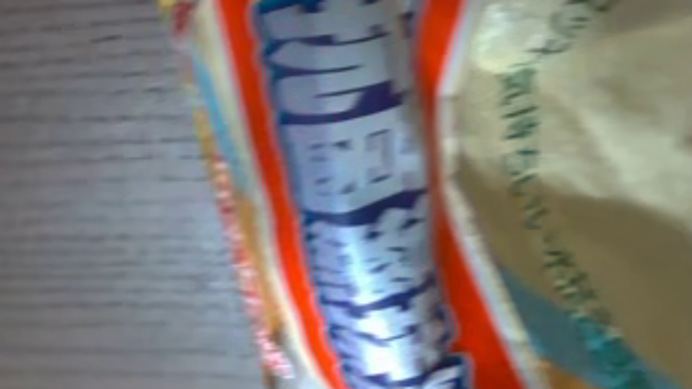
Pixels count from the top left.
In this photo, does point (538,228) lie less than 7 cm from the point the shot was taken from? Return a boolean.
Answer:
False
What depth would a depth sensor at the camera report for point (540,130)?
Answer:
12.9 cm.
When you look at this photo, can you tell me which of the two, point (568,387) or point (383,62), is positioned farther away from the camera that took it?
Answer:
Point (568,387).
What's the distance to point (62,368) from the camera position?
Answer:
19.3 cm.
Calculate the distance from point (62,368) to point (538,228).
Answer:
13.7 cm.
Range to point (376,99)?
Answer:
9.6 cm.
